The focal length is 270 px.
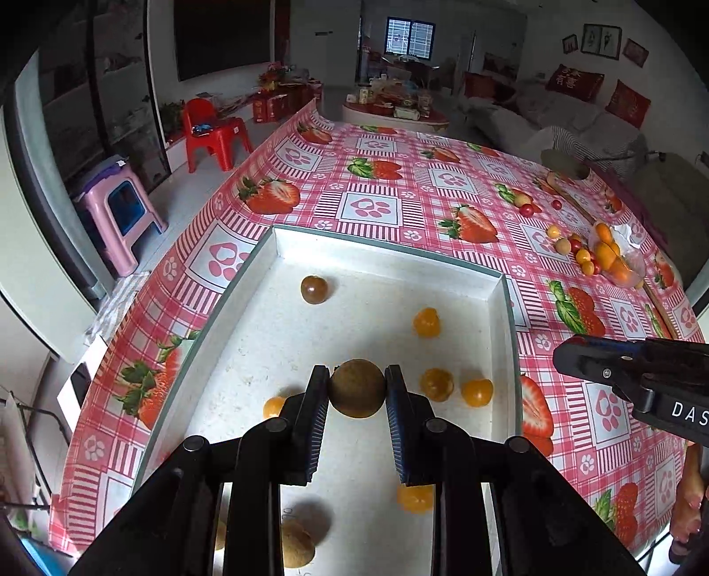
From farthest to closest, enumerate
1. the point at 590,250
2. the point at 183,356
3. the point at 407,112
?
the point at 407,112, the point at 590,250, the point at 183,356

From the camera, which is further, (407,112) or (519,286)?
(407,112)

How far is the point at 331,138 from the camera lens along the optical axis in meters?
0.48

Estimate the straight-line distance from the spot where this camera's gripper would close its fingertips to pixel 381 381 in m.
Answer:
0.02

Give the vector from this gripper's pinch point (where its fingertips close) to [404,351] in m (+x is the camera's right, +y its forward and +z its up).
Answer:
(0.035, 0.067, 0.000)

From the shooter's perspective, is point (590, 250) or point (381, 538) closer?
point (381, 538)

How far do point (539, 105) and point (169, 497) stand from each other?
3.37 metres

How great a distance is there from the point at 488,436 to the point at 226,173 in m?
1.93

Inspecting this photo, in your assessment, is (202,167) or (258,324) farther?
(202,167)

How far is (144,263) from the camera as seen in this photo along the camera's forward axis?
0.99 meters

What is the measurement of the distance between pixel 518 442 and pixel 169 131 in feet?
7.25

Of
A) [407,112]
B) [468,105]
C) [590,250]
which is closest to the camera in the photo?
[590,250]

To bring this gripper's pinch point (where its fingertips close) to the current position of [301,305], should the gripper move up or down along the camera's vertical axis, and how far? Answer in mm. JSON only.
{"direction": "up", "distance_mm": 33}

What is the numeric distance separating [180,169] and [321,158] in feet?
6.24

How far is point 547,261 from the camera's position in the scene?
0.955ft

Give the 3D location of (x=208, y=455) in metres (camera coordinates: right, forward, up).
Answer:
(-0.042, 0.061, -0.043)

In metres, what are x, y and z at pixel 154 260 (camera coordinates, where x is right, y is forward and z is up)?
(-0.942, 1.004, 0.200)

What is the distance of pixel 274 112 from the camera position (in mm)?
2296

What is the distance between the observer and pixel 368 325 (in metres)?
0.21

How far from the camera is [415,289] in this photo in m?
0.24

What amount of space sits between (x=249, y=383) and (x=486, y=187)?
0.45 meters

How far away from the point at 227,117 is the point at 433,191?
7.334 ft

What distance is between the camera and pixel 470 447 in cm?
6.3

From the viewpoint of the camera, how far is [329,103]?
2.99 m

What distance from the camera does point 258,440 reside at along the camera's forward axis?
0.07m

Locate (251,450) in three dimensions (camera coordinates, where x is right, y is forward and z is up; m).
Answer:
(-0.028, 0.061, -0.039)

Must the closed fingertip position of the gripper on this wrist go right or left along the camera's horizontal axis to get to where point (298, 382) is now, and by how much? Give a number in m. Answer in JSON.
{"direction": "left", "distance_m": 0.039}
